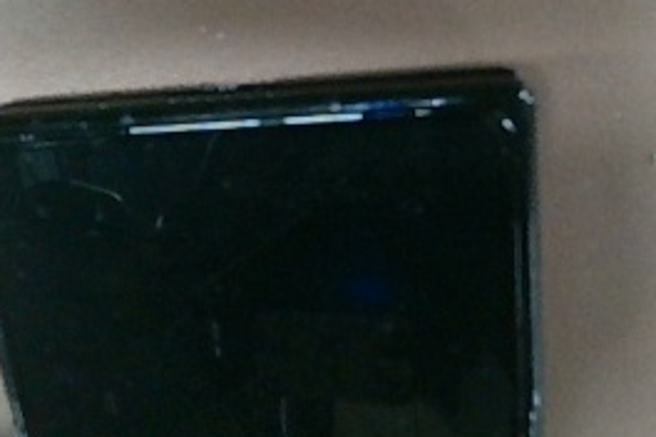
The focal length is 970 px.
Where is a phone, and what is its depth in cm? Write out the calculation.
Pixel: (259, 289)
Edges: (18, 434), (537, 425)
Size in the image = √((537 − 18)² + (434 − 425)²) = 519 px
Physical size ≈ 7.0 cm
Distance = focal length × physical size ÷ size in the image = 970 × 7.0 ÷ 519 = 13.1 cm
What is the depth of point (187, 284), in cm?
12.2
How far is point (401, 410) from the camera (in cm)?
12.6
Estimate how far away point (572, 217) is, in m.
0.131
